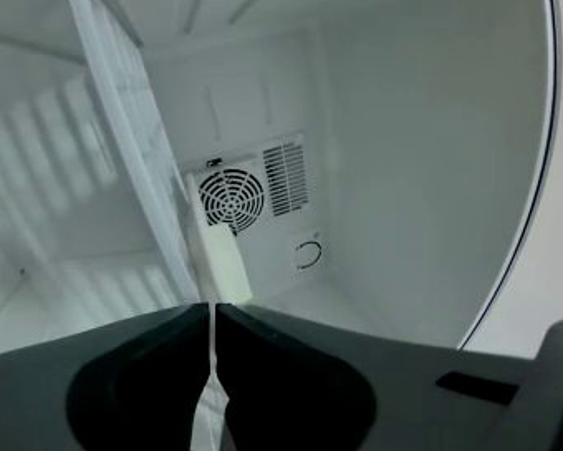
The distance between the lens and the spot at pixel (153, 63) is 20 cm.
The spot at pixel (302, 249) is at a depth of 40 cm.
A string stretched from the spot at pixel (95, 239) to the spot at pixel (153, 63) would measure 23 cm.
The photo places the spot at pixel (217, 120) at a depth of 25 cm.
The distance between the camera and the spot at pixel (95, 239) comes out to 27 cm.
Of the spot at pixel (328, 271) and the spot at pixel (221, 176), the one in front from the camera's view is the spot at pixel (221, 176).
